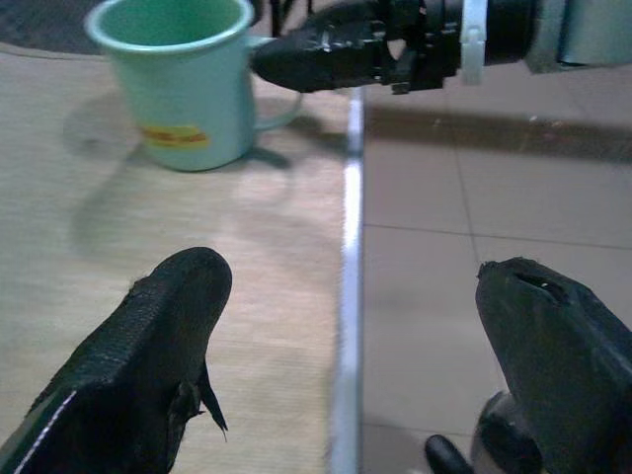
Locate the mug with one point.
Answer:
(183,85)

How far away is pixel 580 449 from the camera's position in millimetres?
66

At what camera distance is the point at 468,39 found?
20.9 centimetres

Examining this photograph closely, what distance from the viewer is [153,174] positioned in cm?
24.7

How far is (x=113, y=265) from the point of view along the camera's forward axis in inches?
8.12

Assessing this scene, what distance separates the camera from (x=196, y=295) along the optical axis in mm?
81

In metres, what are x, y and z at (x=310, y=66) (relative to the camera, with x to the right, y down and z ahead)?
(-0.005, -0.105, 0.243)

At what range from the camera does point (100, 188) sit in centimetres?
23.8

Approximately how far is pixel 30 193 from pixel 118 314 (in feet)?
0.721

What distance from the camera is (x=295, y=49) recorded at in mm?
238

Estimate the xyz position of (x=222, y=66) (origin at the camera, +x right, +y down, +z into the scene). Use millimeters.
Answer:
(-50, -89, 206)

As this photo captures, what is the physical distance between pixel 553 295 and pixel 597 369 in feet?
0.051

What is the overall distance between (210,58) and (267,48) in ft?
0.182

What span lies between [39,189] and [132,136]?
64 millimetres

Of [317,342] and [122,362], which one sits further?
[317,342]

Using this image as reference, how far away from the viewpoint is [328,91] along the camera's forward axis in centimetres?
30.0

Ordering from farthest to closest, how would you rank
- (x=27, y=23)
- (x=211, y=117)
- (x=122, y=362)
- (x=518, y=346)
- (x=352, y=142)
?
(x=27, y=23)
(x=352, y=142)
(x=211, y=117)
(x=518, y=346)
(x=122, y=362)

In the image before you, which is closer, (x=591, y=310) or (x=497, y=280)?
(x=591, y=310)
